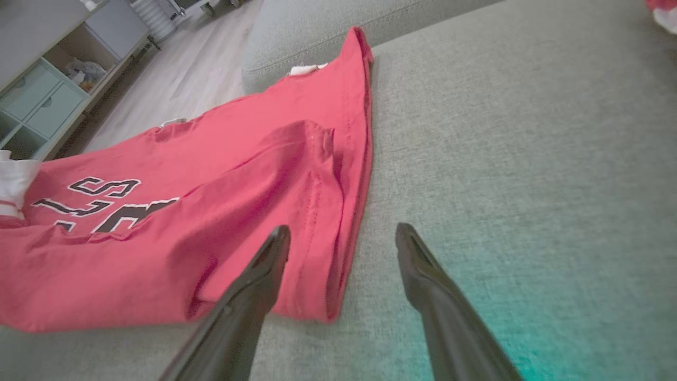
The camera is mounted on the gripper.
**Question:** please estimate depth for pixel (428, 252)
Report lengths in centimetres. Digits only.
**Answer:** 9.0

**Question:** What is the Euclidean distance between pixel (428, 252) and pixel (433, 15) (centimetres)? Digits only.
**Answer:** 37.5

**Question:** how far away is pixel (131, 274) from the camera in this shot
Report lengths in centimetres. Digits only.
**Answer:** 12.6

